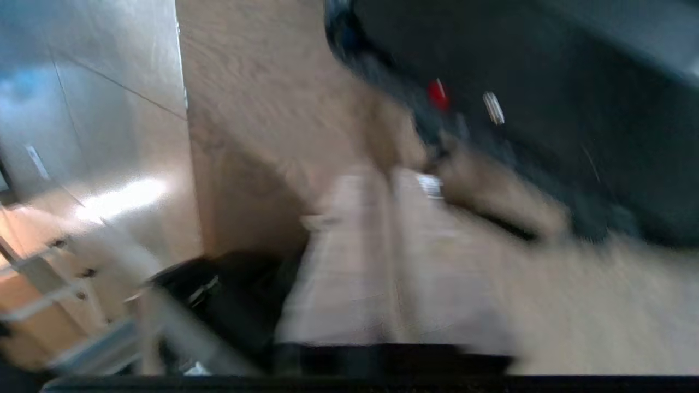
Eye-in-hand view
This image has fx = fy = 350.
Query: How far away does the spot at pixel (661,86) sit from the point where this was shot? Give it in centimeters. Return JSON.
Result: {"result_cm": 17.4}
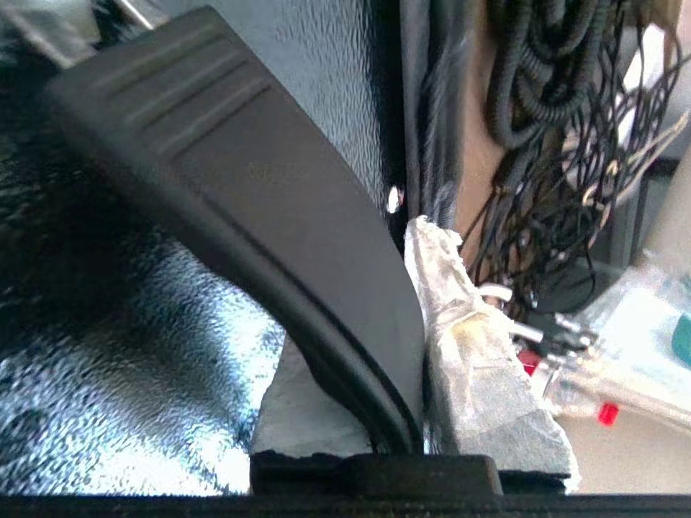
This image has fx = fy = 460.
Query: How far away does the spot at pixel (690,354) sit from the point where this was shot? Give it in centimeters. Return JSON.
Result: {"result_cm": 50.3}
